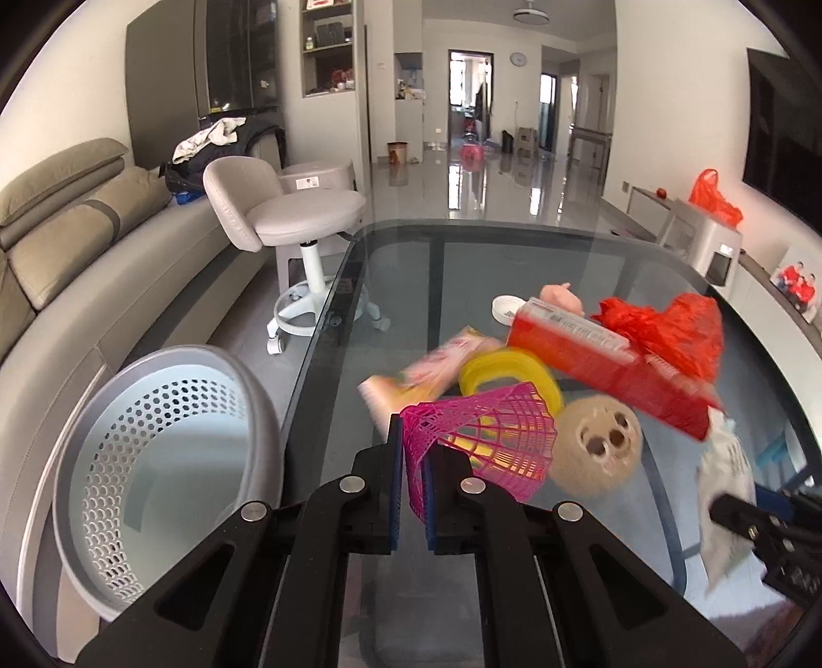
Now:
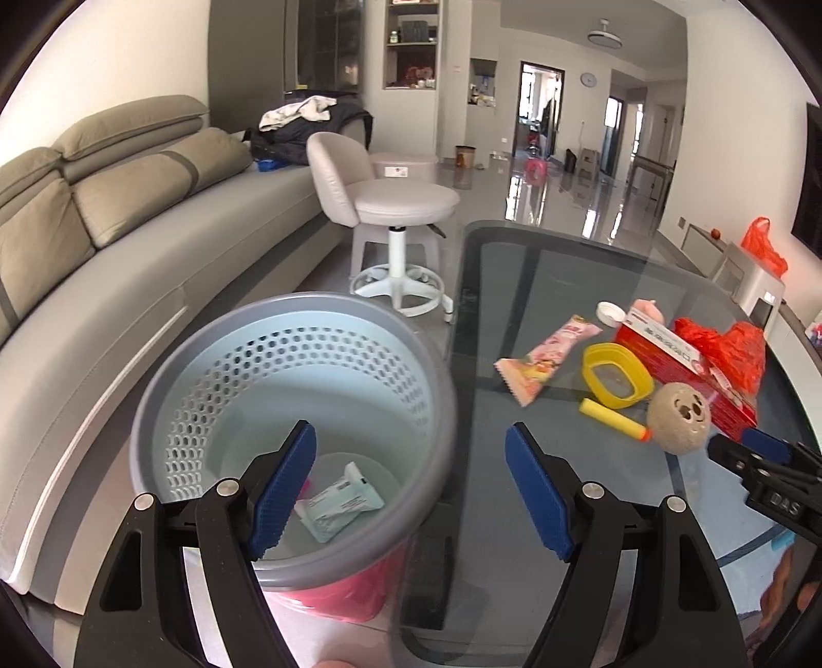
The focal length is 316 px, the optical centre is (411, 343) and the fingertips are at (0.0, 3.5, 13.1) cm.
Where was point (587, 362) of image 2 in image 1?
[470, 380]
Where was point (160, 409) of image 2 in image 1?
[71, 479]
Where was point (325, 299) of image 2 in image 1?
[187, 352]
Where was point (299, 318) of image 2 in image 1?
[171, 373]
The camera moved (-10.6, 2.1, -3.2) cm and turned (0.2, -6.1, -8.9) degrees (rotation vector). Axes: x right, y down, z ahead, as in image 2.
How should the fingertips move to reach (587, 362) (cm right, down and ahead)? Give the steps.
Same point in image 1: (470, 380)
Lens distortion: too large to triangulate
Depth ~ 26.5 cm
Right of the camera ~ 16.7 cm
Down from the camera ~ 1.8 cm
Offset = (right, down, depth) - fingertips = (16.7, 1.8, 26.5) - (0.0, 3.5, 13.1) = (16.7, -1.7, 13.4) cm
Between the fingers? no
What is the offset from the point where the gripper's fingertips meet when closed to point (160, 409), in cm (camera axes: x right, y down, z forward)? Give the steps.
Same point in image 1: (71, 479)
Lens distortion: too large to triangulate
Depth ~ 20.7 cm
Right of the camera ~ -22.0 cm
Down from the camera ~ 5.7 cm
Offset = (right, down, depth) - fingertips = (-22.0, 5.7, 20.7) - (0.0, 3.5, 13.1) = (-22.0, 2.2, 7.6) cm
Between the fingers? no
